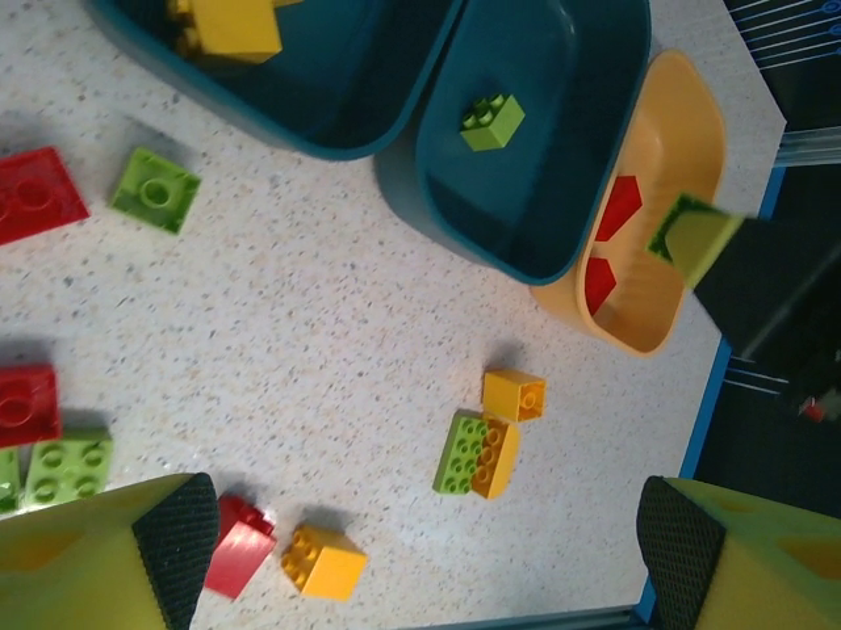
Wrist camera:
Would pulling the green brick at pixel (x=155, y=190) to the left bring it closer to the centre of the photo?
No

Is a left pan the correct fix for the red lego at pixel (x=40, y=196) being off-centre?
Yes

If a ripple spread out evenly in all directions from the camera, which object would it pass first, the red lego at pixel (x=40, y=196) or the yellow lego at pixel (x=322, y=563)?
The red lego

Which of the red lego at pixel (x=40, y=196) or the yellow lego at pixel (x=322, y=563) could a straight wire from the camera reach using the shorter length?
The red lego

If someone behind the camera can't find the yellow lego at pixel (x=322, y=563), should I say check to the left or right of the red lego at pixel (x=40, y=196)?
Right

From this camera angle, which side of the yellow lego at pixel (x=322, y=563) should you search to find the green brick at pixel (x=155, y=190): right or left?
Left

